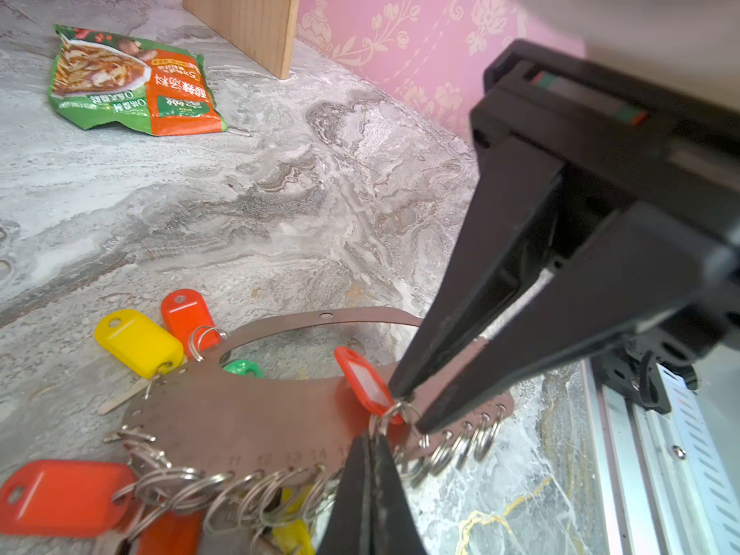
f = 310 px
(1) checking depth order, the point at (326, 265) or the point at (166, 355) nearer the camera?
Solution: the point at (166, 355)
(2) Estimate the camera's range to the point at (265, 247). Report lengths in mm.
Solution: about 237 millimetres
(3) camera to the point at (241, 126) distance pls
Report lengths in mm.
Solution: about 322 millimetres
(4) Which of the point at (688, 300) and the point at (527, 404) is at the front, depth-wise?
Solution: the point at (688, 300)
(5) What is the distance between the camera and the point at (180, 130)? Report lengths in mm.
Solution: about 279 millimetres
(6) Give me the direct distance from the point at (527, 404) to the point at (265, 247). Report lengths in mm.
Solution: about 226 millimetres
